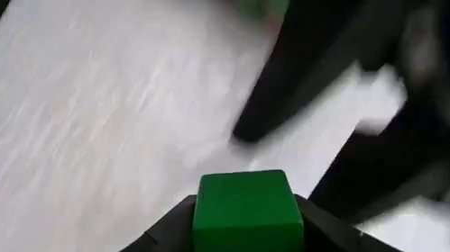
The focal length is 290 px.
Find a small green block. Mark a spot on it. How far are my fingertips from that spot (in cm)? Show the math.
Where the fingertips would meet: at (239, 212), depth ≈ 10.9 cm
Small green block: at (248, 221), depth ≈ 7.9 cm
Forward = object depth - fingertip depth = 7.9 - 10.9 = -3.0 cm
Right of the fingertips ≈ -0.1 cm
Down from the fingertips ≈ -0.3 cm
Distance = sqrt(forward^2 + right^2 + down^2) = sqrt((-3.0)^2 + (-0.1)^2 + (-0.3)^2) = 3.0 cm
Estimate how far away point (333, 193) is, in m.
0.13
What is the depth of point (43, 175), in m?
0.25
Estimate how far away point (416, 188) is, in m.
0.12
